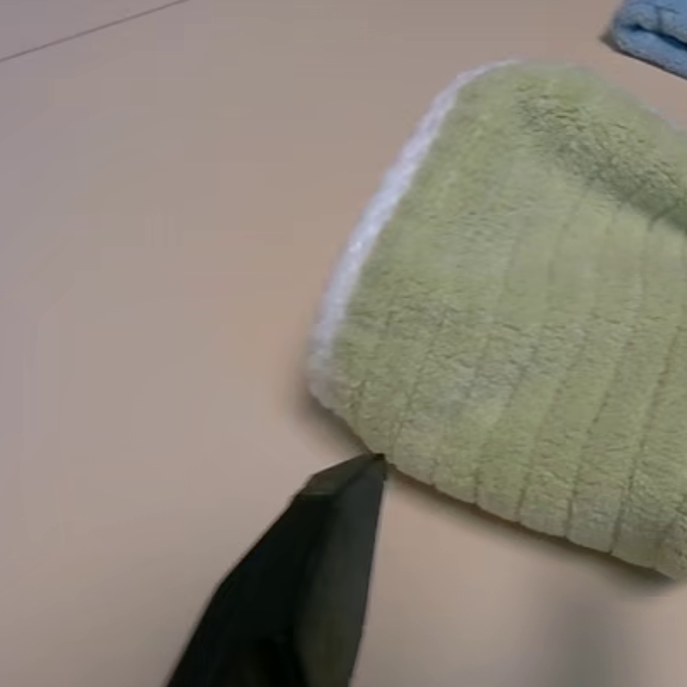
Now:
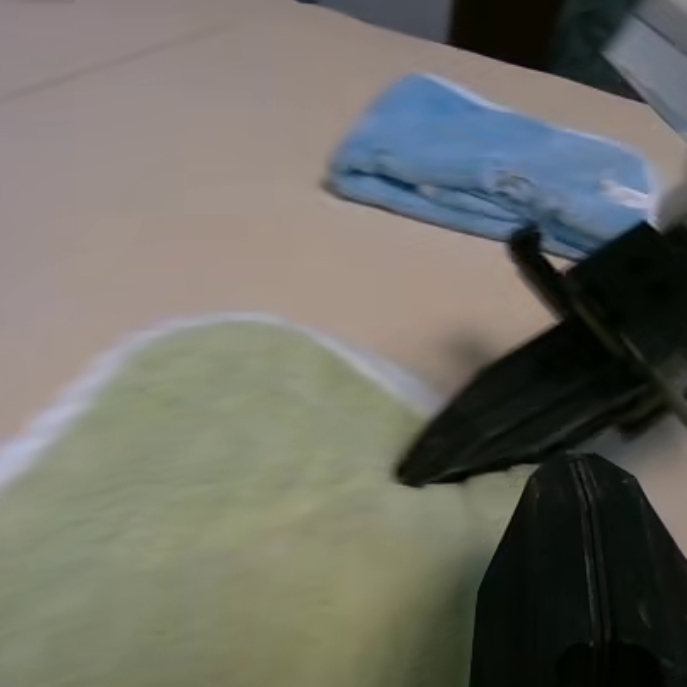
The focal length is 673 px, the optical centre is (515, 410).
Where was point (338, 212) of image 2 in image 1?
[616, 61]
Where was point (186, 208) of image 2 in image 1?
[492, 42]
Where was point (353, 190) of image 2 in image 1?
[631, 44]
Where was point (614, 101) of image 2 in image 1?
out of view
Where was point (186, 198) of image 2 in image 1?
[492, 34]
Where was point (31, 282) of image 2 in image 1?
[383, 81]
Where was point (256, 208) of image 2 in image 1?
[548, 49]
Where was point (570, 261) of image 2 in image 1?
out of view
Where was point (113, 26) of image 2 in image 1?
out of view
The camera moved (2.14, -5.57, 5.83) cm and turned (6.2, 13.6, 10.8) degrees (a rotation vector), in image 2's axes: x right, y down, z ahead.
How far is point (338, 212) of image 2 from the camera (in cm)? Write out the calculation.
Match in image 1: (616, 61)
Lens distortion: small
Without the rotation = (616, 61) rotated by (-6.2, -13.6, -10.8) degrees = (398, 150)
Disparity in y = 150 − 212 = -62 px
Pixels from centre = 150 − 410 = -260 px
Depth = (focal length × move down − pixels from centre × move ahead) / disparity = (673 × (-5.57) − (-260) × 5.83) / (-62) = (-3748.61 − (-1515.8)) / (-62) = -2232.81 / (-62) = 36.0 cm
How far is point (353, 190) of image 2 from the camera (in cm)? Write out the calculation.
Match in image 1: (631, 44)
Lens distortion: small
Without the rotation = (631, 44) rotated by (-6.2, -13.6, -10.8) degrees = (409, 134)
Disparity in x = 409 − 353 = 56 px
Pixels from centre = 409 − 515 = -106 px
Depth = (focal length × move right − pixels from centre × move ahead) / disparity = (673 × 2.14 − (-106) × 5.83) / 56 = (1440.22 − (-617.98)) / 56 = 2058.2 / 56 = 36.8 cm
